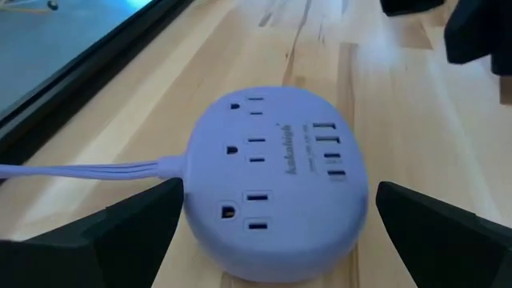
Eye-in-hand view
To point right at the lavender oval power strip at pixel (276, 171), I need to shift 2 millimeters to the left and 6 millimeters up.
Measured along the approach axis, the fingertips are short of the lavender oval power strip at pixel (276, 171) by 8 millimeters.
